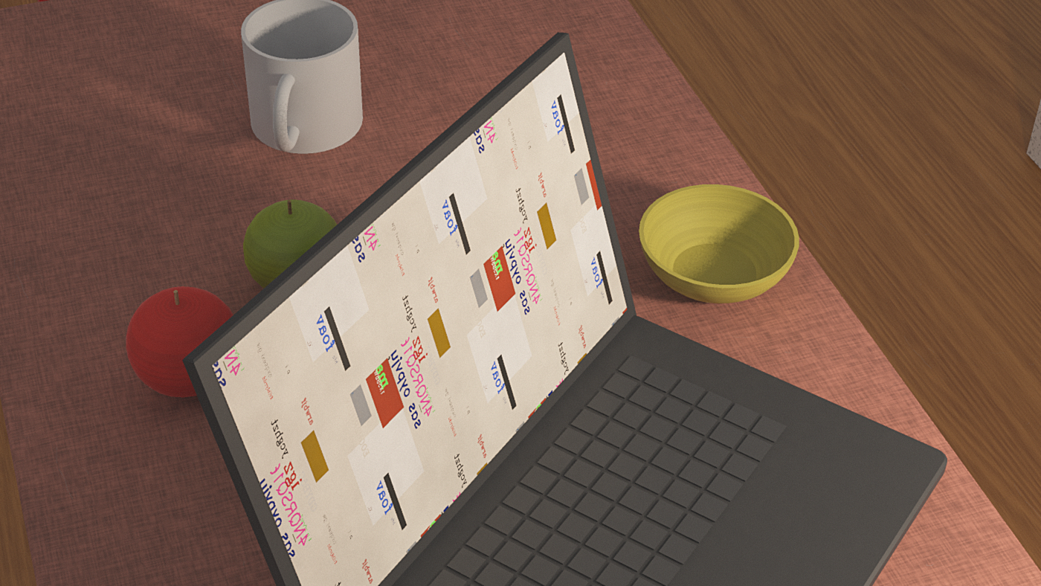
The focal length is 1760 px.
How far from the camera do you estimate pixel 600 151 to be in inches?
51.54

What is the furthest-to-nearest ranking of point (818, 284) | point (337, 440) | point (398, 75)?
point (398, 75) → point (818, 284) → point (337, 440)

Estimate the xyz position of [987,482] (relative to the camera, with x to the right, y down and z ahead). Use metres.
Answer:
(0.567, 0.230, 2.144)

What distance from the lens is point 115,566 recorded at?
1015mm

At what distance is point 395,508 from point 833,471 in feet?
0.88

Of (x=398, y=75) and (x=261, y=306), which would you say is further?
(x=398, y=75)

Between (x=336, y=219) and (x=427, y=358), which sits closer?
(x=427, y=358)

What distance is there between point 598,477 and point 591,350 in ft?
0.33

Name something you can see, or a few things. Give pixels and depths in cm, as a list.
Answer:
- bowl (718, 242): 122.7 cm

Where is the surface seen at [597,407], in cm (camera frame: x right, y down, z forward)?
(4.8, 7.1, 109.6)

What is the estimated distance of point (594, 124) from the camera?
4.375 feet

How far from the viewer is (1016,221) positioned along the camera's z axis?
251.0cm

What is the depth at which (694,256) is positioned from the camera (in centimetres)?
121.7

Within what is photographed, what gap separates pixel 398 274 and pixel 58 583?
26.8 cm

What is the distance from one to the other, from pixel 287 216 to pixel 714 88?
1669mm

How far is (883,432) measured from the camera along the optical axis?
1.09 meters

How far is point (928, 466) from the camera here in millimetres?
1066

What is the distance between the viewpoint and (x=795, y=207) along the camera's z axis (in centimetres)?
252.7
